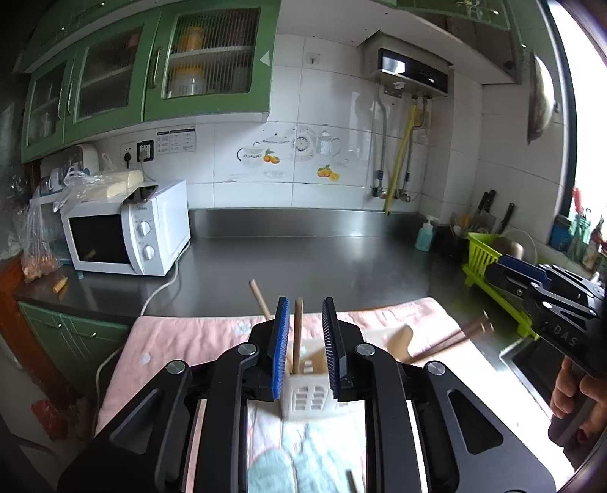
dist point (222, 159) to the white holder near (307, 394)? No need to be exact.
about 874 millimetres
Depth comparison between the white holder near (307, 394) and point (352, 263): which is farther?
point (352, 263)
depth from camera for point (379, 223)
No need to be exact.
about 1092 millimetres
